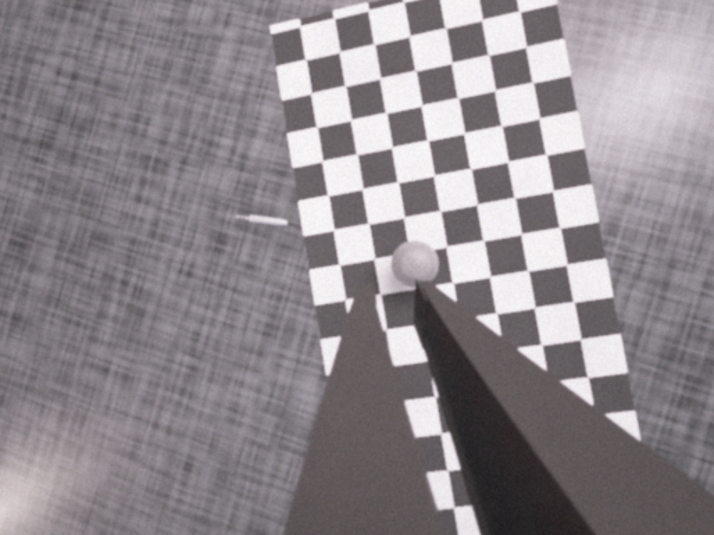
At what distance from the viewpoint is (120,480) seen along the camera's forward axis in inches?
14.73

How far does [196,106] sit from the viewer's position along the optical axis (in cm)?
37.1

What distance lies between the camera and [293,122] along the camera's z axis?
36.4cm

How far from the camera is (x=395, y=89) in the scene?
359mm

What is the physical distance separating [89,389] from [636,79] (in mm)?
575

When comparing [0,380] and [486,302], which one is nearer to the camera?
[486,302]

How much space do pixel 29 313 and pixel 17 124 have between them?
192 mm

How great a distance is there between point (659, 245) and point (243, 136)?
14.88 inches

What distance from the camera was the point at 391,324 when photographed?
359mm

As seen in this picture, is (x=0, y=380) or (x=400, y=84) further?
(x=0, y=380)

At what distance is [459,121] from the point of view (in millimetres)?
356

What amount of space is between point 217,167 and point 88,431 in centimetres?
28.7

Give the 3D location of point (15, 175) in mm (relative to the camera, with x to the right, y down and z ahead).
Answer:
(-347, -94, 382)

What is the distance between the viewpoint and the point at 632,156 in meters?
0.348

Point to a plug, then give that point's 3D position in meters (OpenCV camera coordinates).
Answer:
(264, 220), at (-0.086, -0.044, 0.359)

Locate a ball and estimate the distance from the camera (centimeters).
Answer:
[414,263], 31.8 centimeters

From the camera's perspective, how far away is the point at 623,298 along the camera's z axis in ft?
1.143

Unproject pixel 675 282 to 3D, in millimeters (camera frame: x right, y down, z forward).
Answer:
(266, 12, 346)
